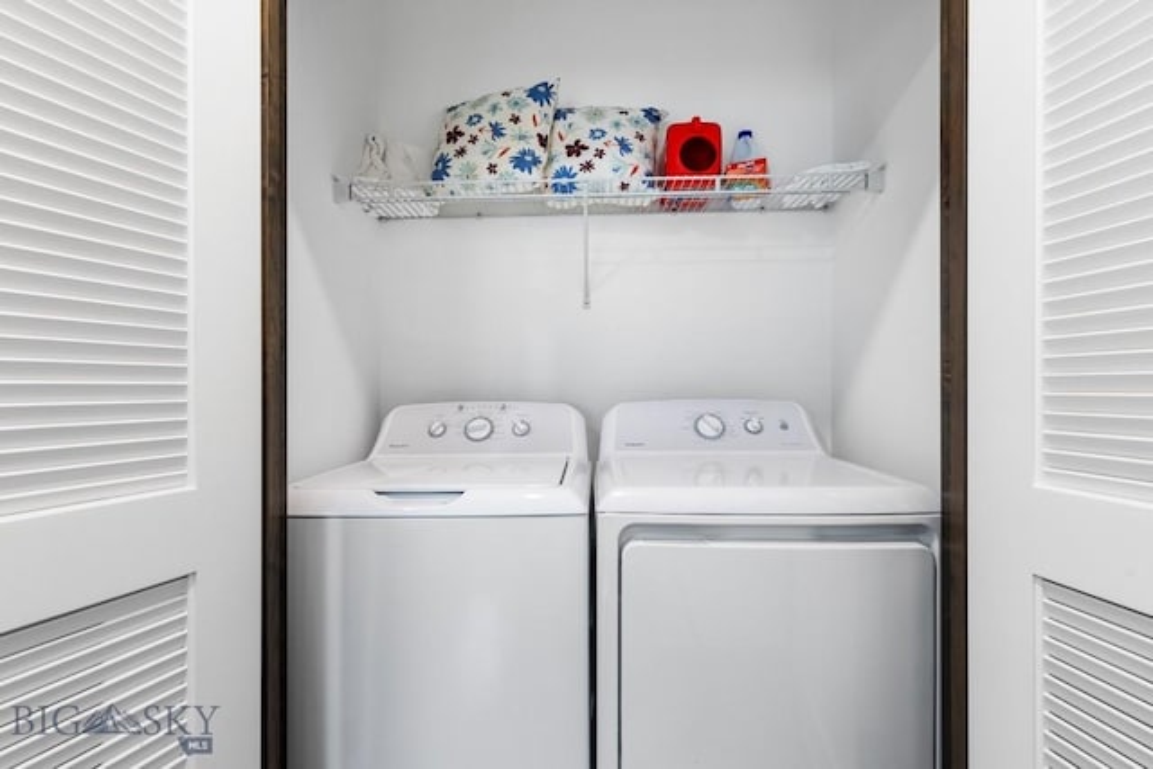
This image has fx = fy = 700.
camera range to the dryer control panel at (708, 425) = 194 centimetres.
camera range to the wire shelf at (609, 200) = 199 centimetres.
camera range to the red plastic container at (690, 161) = 195 centimetres.
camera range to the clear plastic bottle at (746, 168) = 190 centimetres.
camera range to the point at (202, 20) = 108 centimetres.
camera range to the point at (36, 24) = 90 centimetres.
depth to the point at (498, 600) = 143 centimetres.
